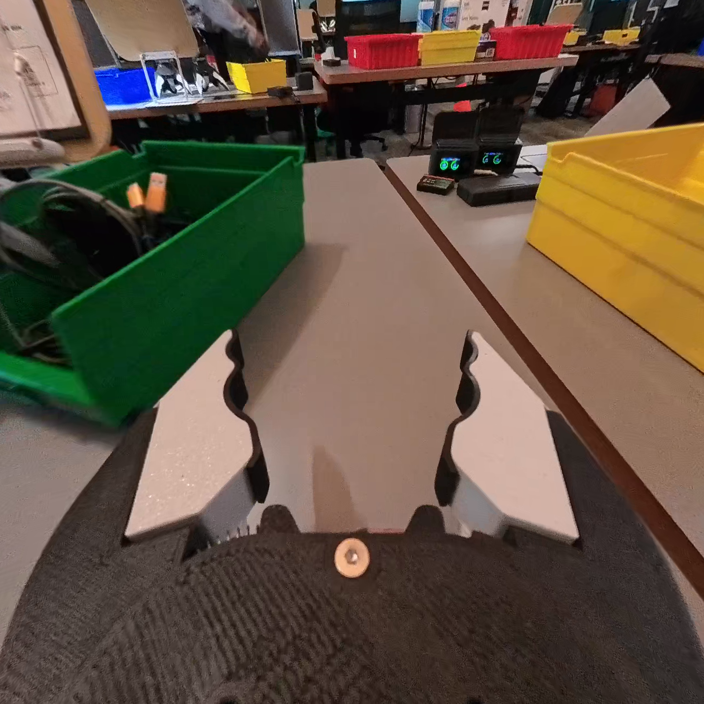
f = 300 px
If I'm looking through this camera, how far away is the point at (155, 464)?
Around 69mm.
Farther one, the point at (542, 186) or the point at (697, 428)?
My answer is the point at (542, 186).
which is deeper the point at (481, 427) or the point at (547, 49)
It's the point at (547, 49).
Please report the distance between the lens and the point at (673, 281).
228mm.
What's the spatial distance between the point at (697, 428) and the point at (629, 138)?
About 311mm, straight-line.
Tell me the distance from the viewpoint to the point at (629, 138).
The point at (629, 138) sits about 316mm away.
